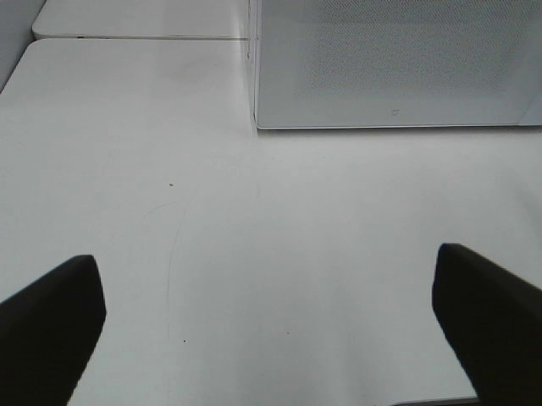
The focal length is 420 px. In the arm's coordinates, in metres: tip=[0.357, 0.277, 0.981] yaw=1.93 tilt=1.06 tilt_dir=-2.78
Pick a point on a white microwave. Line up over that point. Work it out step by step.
White microwave: pixel (390, 59)
Going straight down, the gripper lands: below the picture
Gap right in the picture ≈ 0.142 m
Gap up in the picture ≈ 0.361 m
Picture right, in the arm's axes = (cos(yaw), sin(yaw)) = (cos(1.93), sin(1.93)) = (-0.352, 0.936)
Picture up, in the arm's axes = (-sin(yaw), cos(yaw)) = (-0.936, -0.352)
Move = gap right * picture right + gap up * picture up = 0.142 * (-0.352, 0.936) + 0.361 * (-0.936, -0.352) = (-0.388, 0.006) m
Target = tip + move = (0.357, 0.277) + (-0.388, 0.006) = (-0.031, 0.283) m
Length of the move = sqrt((-0.388)^2 + 0.006^2) = 0.388 m
Lined up to begin with (within 0.02 m)? 0.388 >= 0.02, so no
